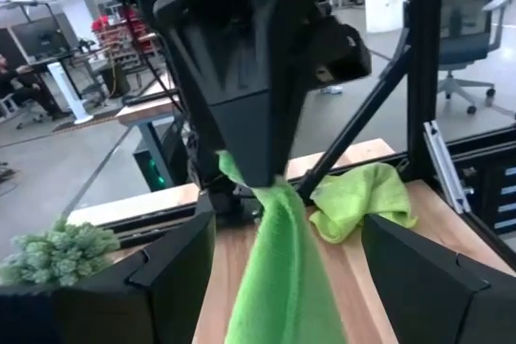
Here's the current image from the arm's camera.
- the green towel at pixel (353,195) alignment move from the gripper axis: 12.3 centimetres to the right, then 14.0 centimetres down
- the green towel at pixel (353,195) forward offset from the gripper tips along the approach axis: 34.8 centimetres
